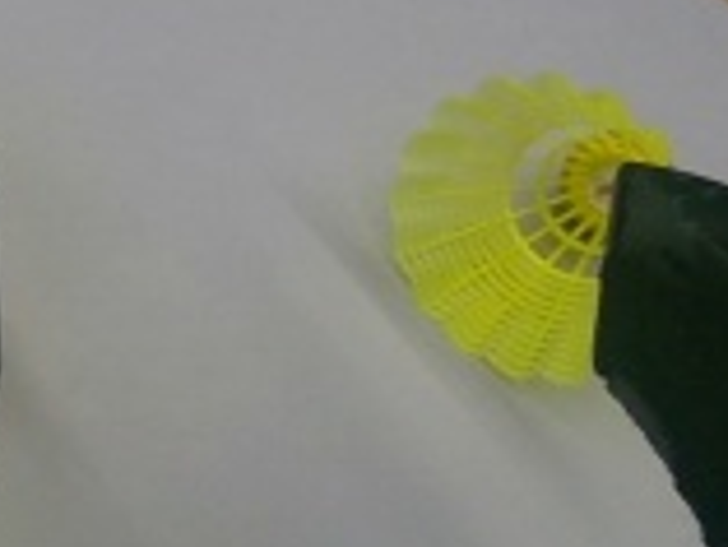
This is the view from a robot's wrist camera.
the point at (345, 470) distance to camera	20.2 centimeters
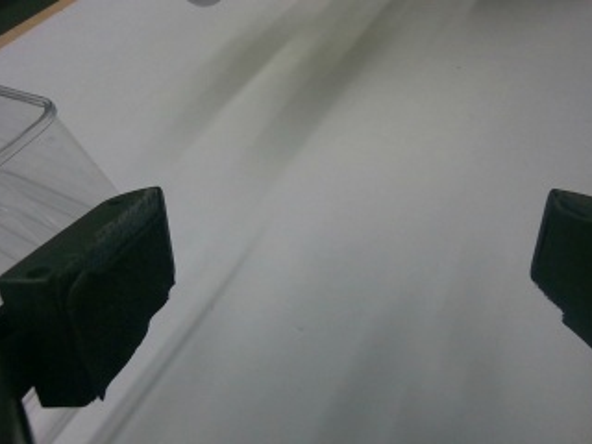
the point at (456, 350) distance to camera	13.3 centimeters
